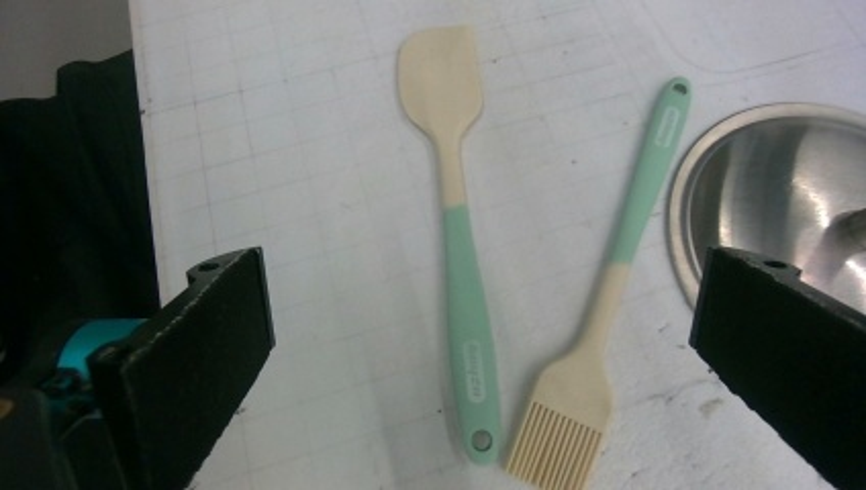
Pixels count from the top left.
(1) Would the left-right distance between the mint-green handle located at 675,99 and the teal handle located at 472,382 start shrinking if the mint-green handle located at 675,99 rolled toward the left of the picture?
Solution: yes
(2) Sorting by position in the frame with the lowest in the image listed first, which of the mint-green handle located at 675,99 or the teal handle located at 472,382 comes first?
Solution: the teal handle
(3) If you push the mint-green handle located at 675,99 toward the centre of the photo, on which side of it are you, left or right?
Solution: right
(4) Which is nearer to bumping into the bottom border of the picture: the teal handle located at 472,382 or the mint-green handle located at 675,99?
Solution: the teal handle
